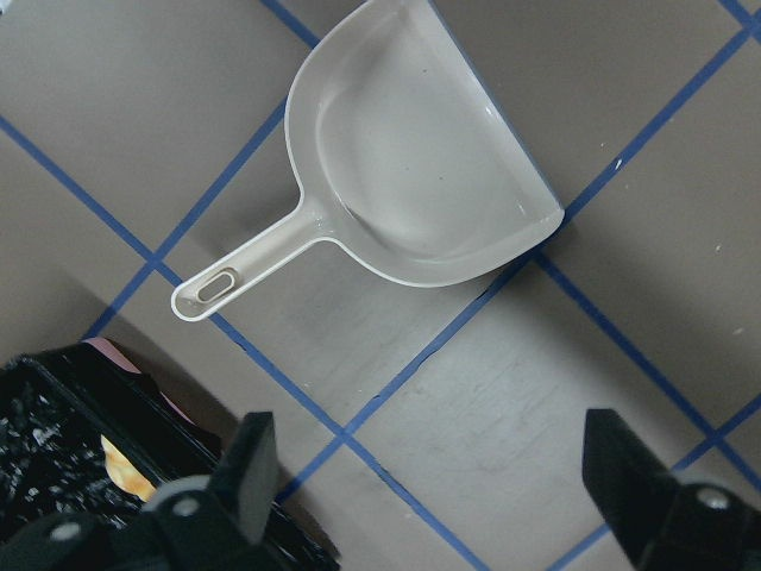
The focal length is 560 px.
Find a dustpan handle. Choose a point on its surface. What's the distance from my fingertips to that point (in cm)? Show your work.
Where the fingertips would meet: at (430, 419), depth ≈ 15.9 cm
Dustpan handle: at (212, 288), depth ≈ 42.1 cm
Ahead = object depth − fingertip depth = 42.1 − 15.9 = 26.2 cm
Right of the fingertips ≈ -14.6 cm
Down from the fingertips ≈ -3.5 cm
Straight-line distance = √(ahead² + right² + down²) = √(26.2² + (-14.6)² + (-3.5)²) = 30.2 cm
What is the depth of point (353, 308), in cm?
49.7
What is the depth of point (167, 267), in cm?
50.2
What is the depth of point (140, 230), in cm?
49.8
